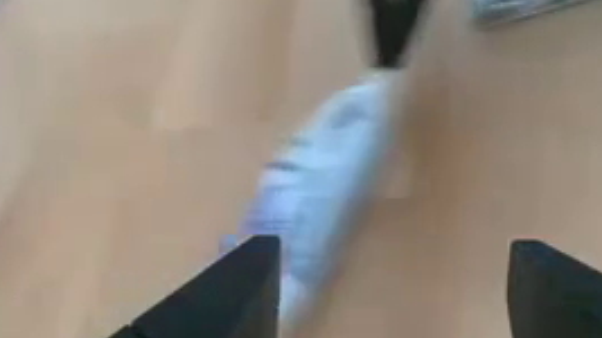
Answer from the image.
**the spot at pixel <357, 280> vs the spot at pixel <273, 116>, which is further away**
That's the spot at pixel <273, 116>.

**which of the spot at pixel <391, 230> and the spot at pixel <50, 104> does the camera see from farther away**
The spot at pixel <50, 104> sits farther back.

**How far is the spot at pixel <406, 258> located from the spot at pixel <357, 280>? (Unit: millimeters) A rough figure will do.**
My estimate is 15 millimeters.

